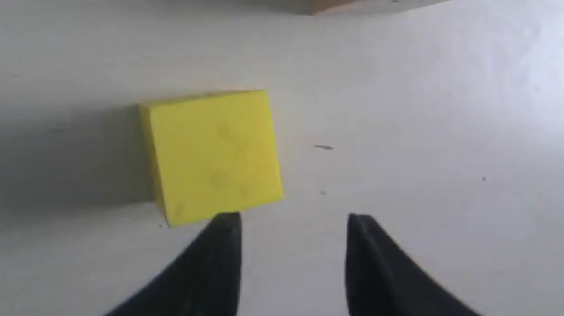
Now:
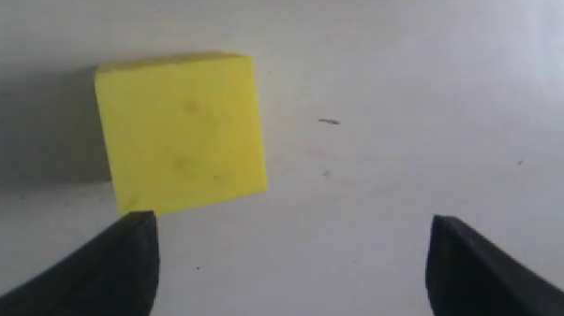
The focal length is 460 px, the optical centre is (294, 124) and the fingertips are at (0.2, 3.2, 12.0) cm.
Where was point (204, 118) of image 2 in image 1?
[234, 141]
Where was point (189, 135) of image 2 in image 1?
[223, 154]
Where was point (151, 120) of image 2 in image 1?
[194, 143]
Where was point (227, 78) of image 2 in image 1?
[250, 107]
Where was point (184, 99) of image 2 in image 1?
[218, 126]
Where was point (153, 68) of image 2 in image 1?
[194, 102]
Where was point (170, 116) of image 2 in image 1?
[208, 139]
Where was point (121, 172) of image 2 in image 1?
[170, 186]
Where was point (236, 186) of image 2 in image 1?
[259, 195]
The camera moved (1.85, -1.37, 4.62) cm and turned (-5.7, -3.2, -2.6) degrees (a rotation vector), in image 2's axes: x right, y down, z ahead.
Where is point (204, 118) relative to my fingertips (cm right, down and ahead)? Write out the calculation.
Same point in image 1: (234, 141)
Lens distortion: small
Without the rotation = (234, 141) rotated by (5.7, 3.2, 2.6) degrees = (260, 93)
Shift in x = 260 - 204 = 56 px
Pixels from centre = 260 - 294 = -34 px
Depth = (focal length × move right - pixels from centre × move ahead) / shift = (460 × 1.85 - (-34) × 4.62) / 56 = (851 - (-157.08)) / 56 = 1008.08 / 56 = 18.0 cm
Right of the camera = (x - centre x) × depth / focal length = (204 - 294) × 18.0 / 460 = -3.5 cm
Down from the camera = (y - centre y) × depth / focal length = (118 - 124) × 18.0 / 460 = -0.2 cm
From the fingertips = (right, down, depth) - fingertips = (-3.5, -0.2, 18.0) - (0.2, 3.2, 12.0) = (-3.7, -3.4, 6.0) cm
Between the fingers? no
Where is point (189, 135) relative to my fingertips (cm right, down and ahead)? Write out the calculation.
Same point in image 1: (223, 154)
Lens distortion: small
Without the rotation = (223, 154) rotated by (5.7, 3.2, 2.6) degrees = (249, 105)
Shift in x = 249 - 189 = 60 px
Pixels from centre = 249 - 294 = -45 px
Depth = (focal length × move right - pixels from centre × move ahead) / shift = (460 × 1.85 - (-45) × 4.62) / 60 = (851 - (-207.9)) / 60 = 1058.9 / 60 = 17.6 cm
Right of the camera = (x - centre x) × depth / focal length = (189 - 294) × 17.6 / 460 = -4.0 cm
Down from the camera = (y - centre y) × depth / focal length = (135 - 124) × 17.6 / 460 = 0.4 cm
From the fingertips = (right, down, depth) - fingertips = (-4.0, 0.4, 17.6) - (0.2, 3.2, 12.0) = (-4.2, -2.8, 5.6) cm
Between the fingers? no
